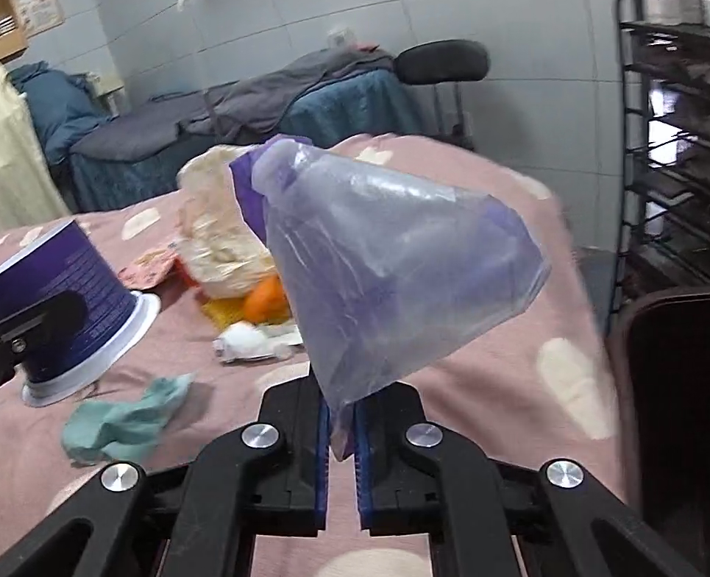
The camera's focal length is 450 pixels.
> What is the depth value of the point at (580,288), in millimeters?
Maybe 369 mm.
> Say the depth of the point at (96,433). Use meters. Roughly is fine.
Roughly 0.26 m.
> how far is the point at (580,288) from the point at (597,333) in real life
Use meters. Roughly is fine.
Around 0.05 m, point to point.
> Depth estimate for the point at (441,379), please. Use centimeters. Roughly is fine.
About 25 cm from the camera.
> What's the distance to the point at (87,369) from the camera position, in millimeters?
167 mm, roughly.
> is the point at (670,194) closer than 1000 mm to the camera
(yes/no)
Yes
